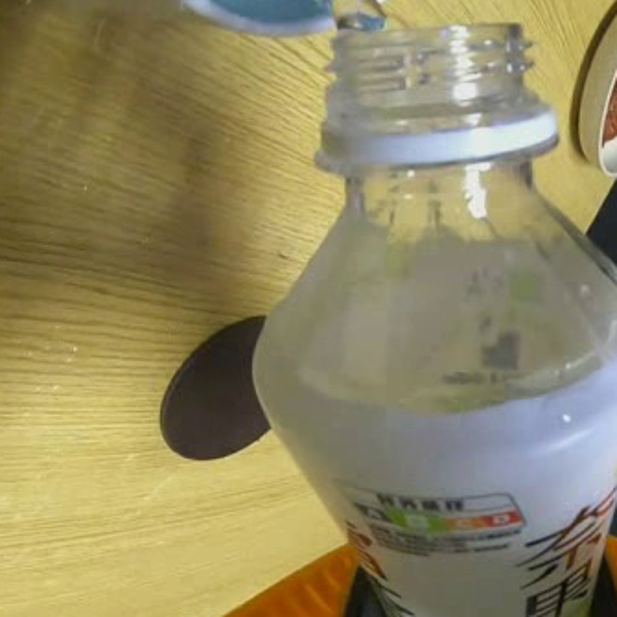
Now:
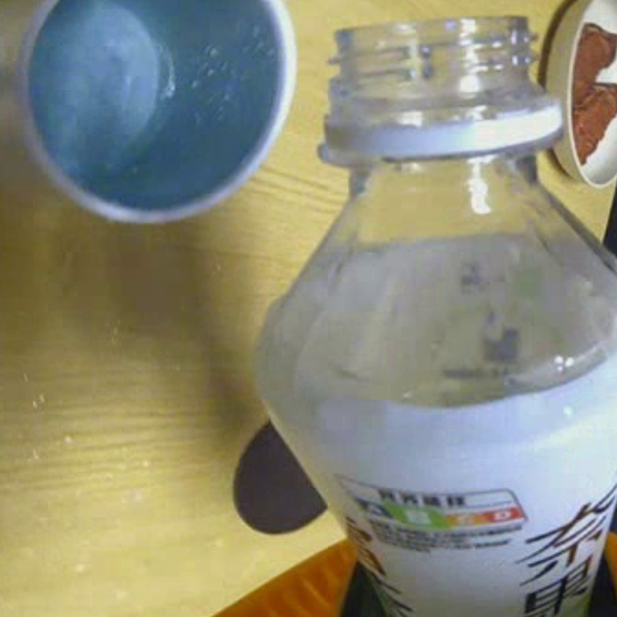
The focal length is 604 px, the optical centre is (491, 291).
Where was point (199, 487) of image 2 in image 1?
[125, 388]
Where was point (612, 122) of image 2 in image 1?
out of view
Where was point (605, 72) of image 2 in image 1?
out of view
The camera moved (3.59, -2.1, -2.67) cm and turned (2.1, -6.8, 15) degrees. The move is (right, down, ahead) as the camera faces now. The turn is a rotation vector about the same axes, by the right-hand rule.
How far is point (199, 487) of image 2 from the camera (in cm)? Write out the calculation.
Same point in image 1: (125, 388)
Lens distortion: too large to triangulate
Depth by eye ≈ 31.2 cm
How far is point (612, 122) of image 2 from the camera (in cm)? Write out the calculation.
Same point in image 1: out of view, so can't triangulate
Depth by eye ≈ 56.8 cm
